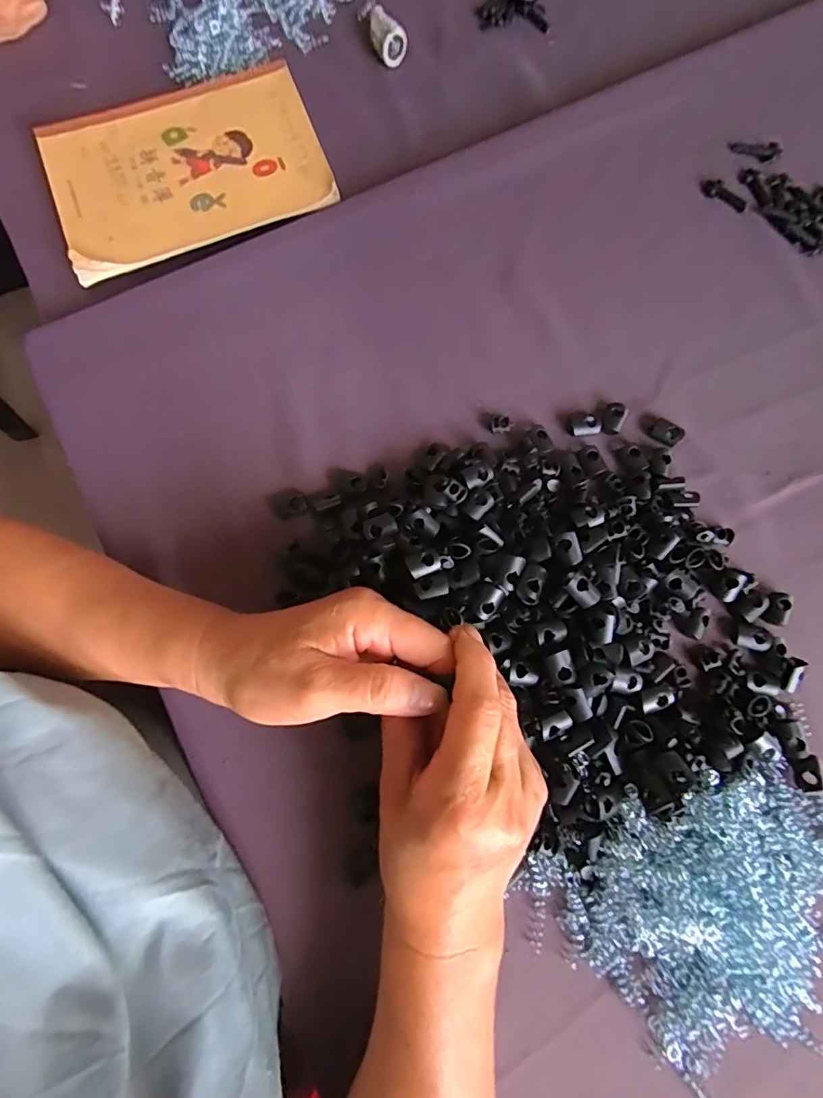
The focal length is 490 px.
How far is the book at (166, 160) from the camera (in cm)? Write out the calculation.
Opposite edges: (56, 210), (312, 125)
Real size ≈ 21.4 cm
Size in pixels = √((312 - 56)² + (210 - 125)²) = 270 px
Depth = focal length · real size / size in pixels = 490 · 21.4 / 270 = 38.8 cm
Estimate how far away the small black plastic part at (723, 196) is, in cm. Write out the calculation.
Opposite edges: (699, 182), (747, 205)
Real size ≈ 4.0 cm
Size in pixels = √((747 - 699)² + (205 - 182)²) = 53 px
Depth = focal length · real size / size in pixels = 490 · 4.0 / 53 = 37.0 cm
